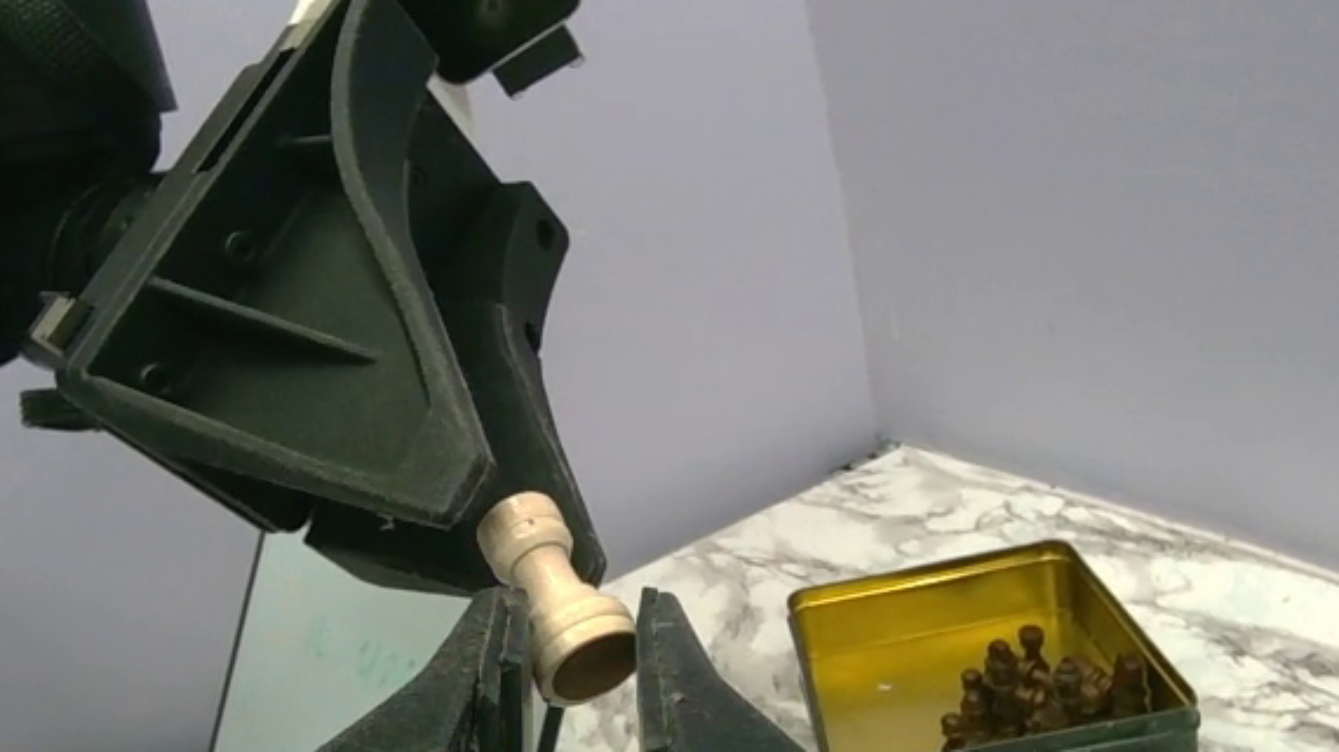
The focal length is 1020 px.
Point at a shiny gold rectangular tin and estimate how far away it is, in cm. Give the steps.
Location: (891, 630)
Edges: (802, 666), (1171, 666)
Span in pixels = 1171 - 802 = 369 px
Actual span ~ 20.3 cm
Distance = focal length * actual span / span in pixels = 1020 * 20.3 / 369 = 56.1 cm
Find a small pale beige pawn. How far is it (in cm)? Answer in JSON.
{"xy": [586, 630], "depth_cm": 14.2}
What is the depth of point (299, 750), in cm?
52.9
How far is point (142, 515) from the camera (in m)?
0.692
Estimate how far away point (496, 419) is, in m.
0.192
